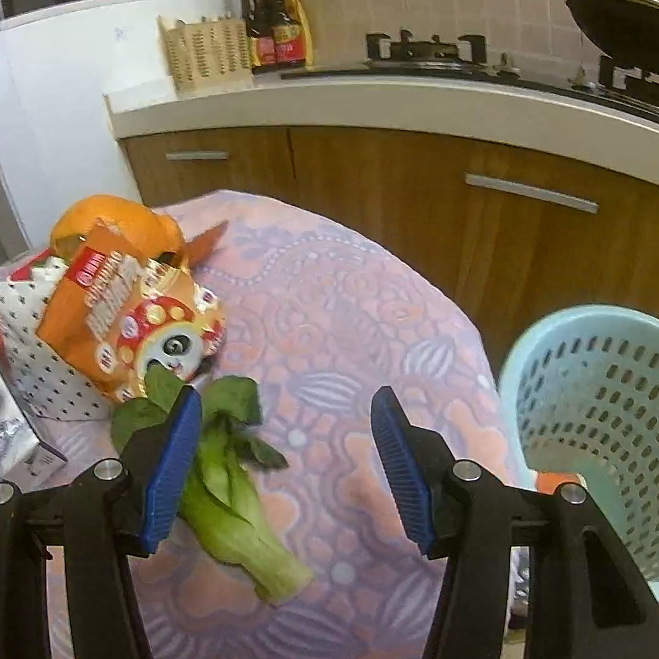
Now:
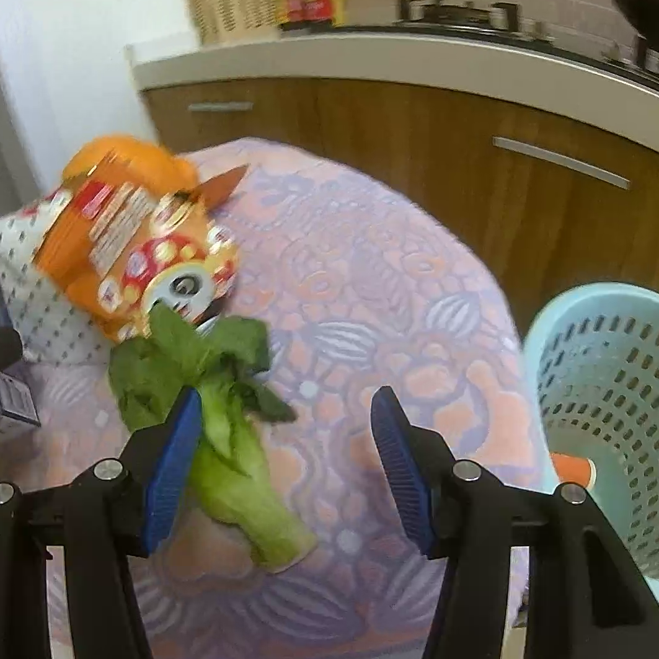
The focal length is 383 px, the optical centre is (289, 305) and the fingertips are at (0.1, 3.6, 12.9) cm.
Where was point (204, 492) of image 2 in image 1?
[208, 535]
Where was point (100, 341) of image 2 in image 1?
[98, 400]
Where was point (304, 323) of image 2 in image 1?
[290, 376]
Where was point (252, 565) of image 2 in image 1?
[257, 600]
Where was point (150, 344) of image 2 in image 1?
[149, 403]
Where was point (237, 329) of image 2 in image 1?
[229, 387]
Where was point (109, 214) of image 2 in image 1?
[103, 280]
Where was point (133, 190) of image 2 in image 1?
[124, 256]
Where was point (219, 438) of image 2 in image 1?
[218, 488]
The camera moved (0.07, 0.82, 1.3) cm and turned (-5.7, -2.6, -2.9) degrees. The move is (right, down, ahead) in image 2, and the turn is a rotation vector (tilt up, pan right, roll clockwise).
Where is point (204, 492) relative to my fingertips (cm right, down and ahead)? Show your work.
Same point in image 1: (208, 535)
Lens distortion: too large to triangulate
Depth by eye ≈ 11.9 cm
Right of the camera ≈ -2.9 cm
Down from the camera ≈ 6.5 cm
Offset = (right, down, depth) − fingertips = (-2.9, 6.5, 11.9) − (0.1, 3.6, 12.9) = (-3.0, 2.9, -1.0) cm
Would the fingertips close on that exact spot? no
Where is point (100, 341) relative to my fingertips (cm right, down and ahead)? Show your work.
Same point in image 1: (98, 400)
Lens distortion: too large to triangulate
Depth by eye ≈ 17.8 cm
Right of the camera ≈ -9.6 cm
Down from the camera ≈ 1.8 cm
Offset = (right, down, depth) − fingertips = (-9.6, 1.8, 17.8) − (0.1, 3.6, 12.9) = (-9.7, -1.8, 4.9) cm
Would the fingertips close on that exact spot? no
